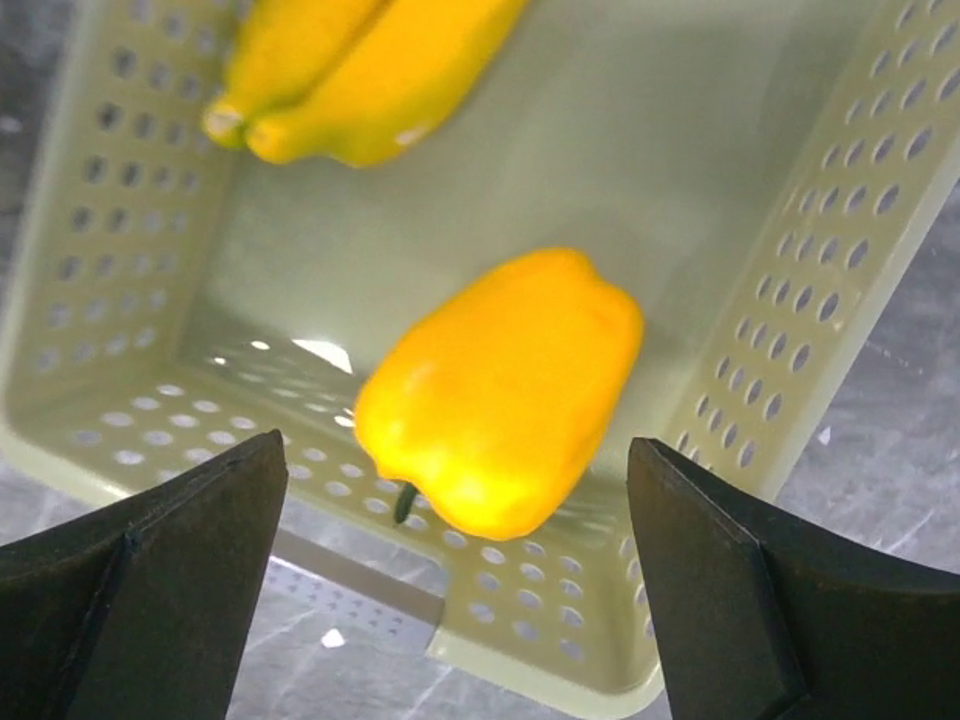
What is the remaining forward travel for the fingers to reach the yellow banana near column 399, row 84 (m)? Answer in JSON.
=> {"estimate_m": 0.116}
so is the yellow banana near column 399, row 84 left of the tool tip or what
Answer in JSON.
=> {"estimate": true}
